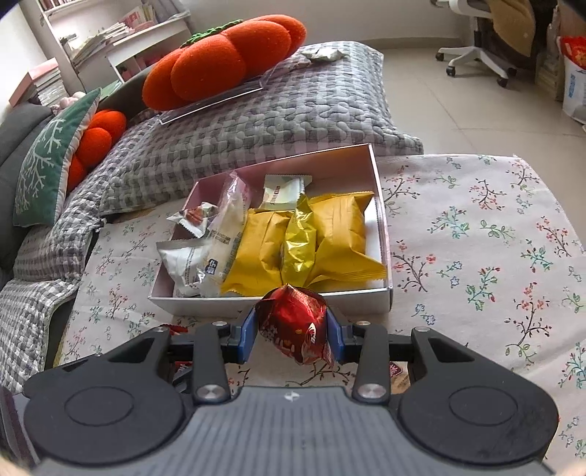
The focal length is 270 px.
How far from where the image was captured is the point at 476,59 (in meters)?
1.073

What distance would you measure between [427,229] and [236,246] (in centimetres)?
20.4

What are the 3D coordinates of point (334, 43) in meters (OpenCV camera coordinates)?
(0.116, -0.541, 0.561)

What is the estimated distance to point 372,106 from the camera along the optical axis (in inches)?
14.30

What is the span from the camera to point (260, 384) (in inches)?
8.81

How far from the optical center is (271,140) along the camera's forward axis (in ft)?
1.176

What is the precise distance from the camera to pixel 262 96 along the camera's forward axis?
1.379ft

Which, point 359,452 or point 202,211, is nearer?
point 359,452

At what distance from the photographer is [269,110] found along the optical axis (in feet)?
1.243

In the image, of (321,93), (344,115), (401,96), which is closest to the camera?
(344,115)

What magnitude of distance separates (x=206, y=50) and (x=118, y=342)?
474 mm

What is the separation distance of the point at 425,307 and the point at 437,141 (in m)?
0.833

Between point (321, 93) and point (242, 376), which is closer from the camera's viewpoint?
point (242, 376)

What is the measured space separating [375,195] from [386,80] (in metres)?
1.325

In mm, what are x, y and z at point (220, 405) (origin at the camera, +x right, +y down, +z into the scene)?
(-16, 35, 52)

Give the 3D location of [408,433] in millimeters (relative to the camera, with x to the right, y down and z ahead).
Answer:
(24, 37, 42)

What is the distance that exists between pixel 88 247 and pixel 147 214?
14.6cm

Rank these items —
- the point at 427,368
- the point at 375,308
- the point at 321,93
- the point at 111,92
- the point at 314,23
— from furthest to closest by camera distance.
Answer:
the point at 314,23, the point at 111,92, the point at 321,93, the point at 375,308, the point at 427,368

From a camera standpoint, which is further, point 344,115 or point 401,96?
point 401,96

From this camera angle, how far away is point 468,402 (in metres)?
0.045

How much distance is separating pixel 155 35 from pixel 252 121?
1.521 metres

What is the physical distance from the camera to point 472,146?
751mm

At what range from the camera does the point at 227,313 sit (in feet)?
0.860
